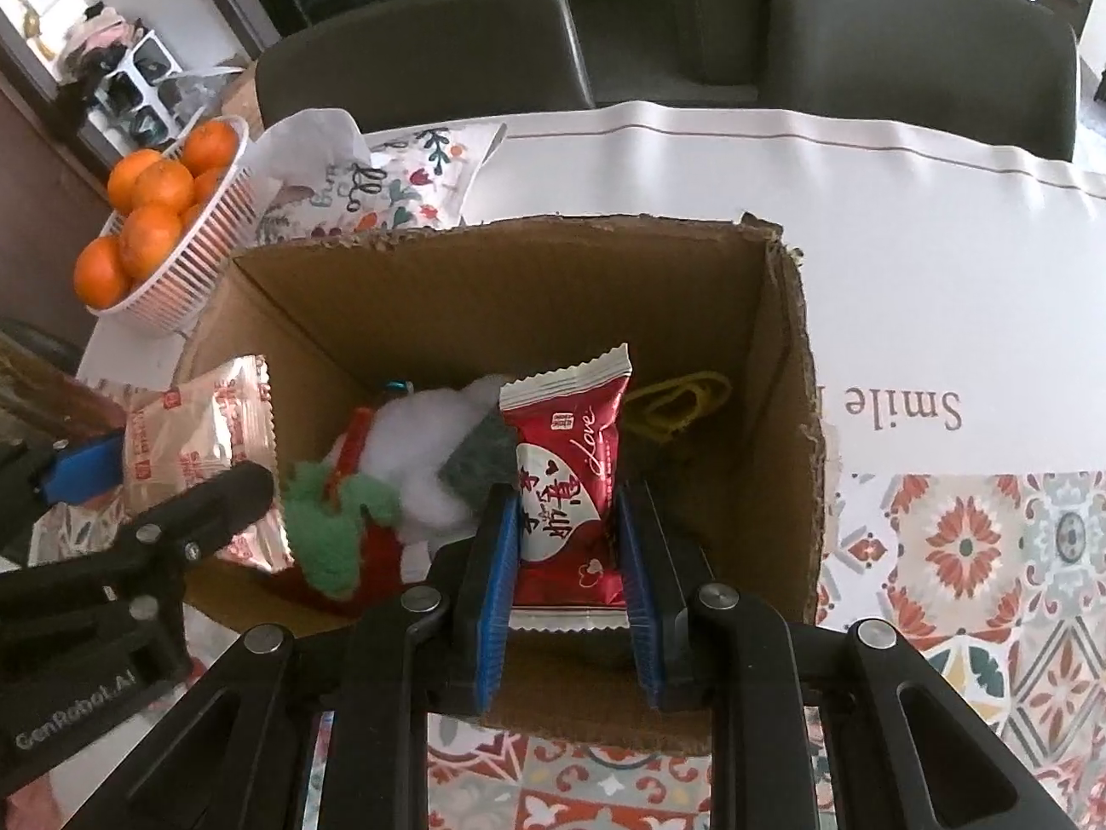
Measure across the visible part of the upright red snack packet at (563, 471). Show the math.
True size ≈ 5.8 cm
Edge pixels: (561, 607), (565, 368)
Size in pixels = √((565 - 561)² + (607 - 368)²) = 239 px
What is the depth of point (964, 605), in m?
0.203
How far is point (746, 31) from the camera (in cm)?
124.0
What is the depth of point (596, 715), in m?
0.106
